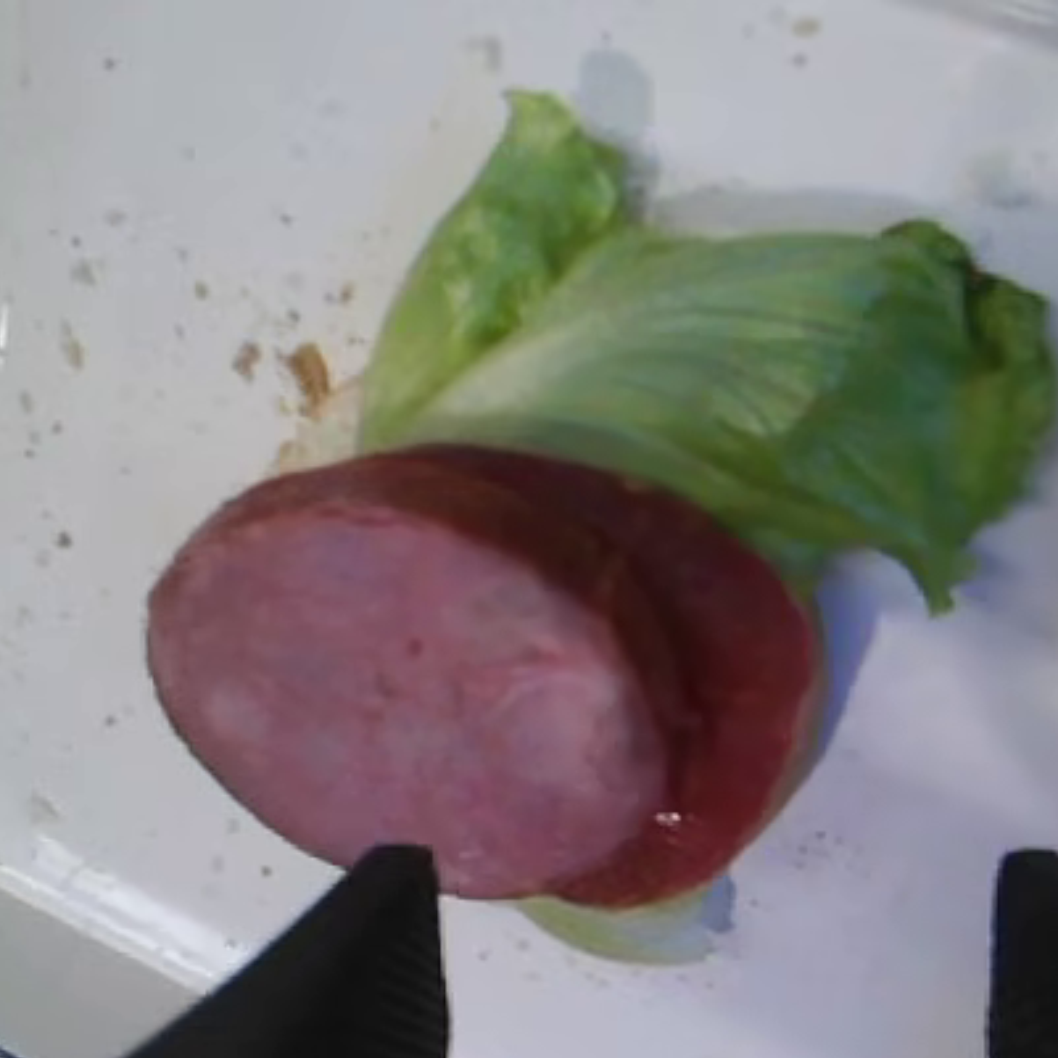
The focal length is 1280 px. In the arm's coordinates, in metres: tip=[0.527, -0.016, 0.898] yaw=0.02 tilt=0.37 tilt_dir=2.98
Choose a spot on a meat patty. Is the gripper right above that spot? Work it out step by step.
Meat patty: at (399, 653)
Going straight down, the gripper lands at: (893, 680)
Error right in the picture ≈ -0.045 m
Error up in the picture ≈ 0.017 m
Picture right, in the arm's axes = (cos(yaw), sin(yaw)) = (cos(0.02), sin(0.02)) = (1.000, 0.020)
Picture up, in the arm's axes = (-sin(yaw), cos(yaw)) = (-0.020, 1.000)
Move = error right · picture right + error up · picture up = -0.045 · (1.000, 0.020) + 0.017 · (-0.020, 1.000) = (-0.045, 0.016) m
Goal = tip + move = (0.527, -0.016) + (-0.045, 0.016) = (0.482, 0.000) m
Distance to move = √((-0.045)² + 0.016²) = 0.048 m
Lined up (within 0.02 m)? 0.048 ≥ 0.02, so no
